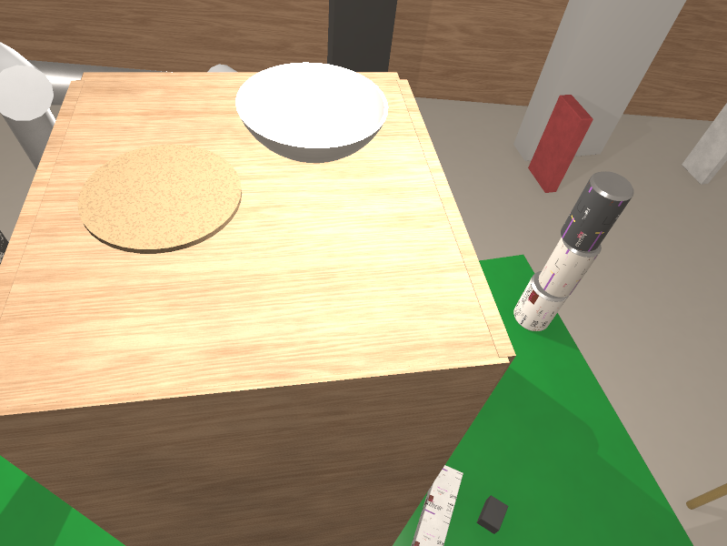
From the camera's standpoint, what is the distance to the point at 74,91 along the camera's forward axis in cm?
39.5

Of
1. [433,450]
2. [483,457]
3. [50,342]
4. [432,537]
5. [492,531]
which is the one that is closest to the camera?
[50,342]

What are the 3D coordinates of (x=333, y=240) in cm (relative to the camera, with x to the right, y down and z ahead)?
(-1.9, -2.1, 31.9)

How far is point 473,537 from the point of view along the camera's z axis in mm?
747

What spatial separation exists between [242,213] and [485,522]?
64.0 centimetres

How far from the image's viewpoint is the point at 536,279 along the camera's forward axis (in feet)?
3.075

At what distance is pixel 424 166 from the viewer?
0.375m

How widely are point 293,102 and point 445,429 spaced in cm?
27.4

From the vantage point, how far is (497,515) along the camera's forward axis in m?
0.744

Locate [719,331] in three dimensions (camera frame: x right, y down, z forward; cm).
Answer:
(160.4, 26.4, 222.8)

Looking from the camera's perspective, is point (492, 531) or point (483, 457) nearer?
point (492, 531)

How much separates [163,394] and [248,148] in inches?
7.81

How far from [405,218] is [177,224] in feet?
0.486

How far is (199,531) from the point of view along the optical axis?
0.447 meters

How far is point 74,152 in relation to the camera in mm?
350

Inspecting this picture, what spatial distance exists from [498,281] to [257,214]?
2.720ft

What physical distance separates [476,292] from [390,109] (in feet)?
0.645

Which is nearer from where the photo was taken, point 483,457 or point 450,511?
point 450,511

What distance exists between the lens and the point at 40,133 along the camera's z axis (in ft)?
1.847

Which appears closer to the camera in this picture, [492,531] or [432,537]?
[432,537]

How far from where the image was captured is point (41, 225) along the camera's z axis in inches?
12.02

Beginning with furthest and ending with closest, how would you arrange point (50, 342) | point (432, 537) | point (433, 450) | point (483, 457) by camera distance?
1. point (483, 457)
2. point (432, 537)
3. point (433, 450)
4. point (50, 342)

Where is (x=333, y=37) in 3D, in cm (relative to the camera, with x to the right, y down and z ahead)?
(-12.8, -101.5, 213.4)
